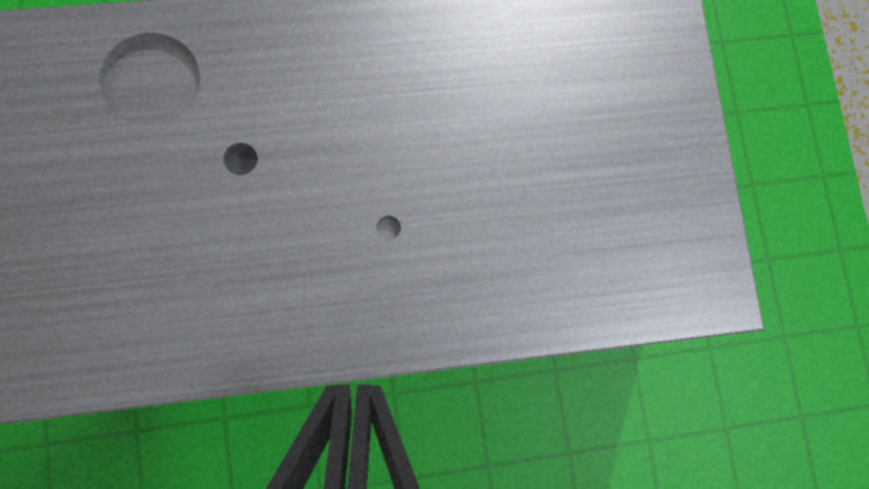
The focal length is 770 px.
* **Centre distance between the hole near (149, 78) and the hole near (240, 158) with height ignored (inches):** 1.0 inches
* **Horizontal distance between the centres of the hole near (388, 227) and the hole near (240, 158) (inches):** 1.3 inches
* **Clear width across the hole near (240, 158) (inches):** 0.3 inches
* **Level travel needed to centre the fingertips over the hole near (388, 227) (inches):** 1.3 inches
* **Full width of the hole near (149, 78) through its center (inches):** 0.8 inches
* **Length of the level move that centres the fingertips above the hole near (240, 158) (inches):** 2.1 inches
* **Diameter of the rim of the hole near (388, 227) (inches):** 0.2 inches
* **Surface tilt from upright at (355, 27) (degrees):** 90 deg
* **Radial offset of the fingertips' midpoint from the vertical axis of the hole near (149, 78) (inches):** 3.0 inches
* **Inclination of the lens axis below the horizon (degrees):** 79 deg
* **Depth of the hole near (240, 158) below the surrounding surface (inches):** 0.4 inches
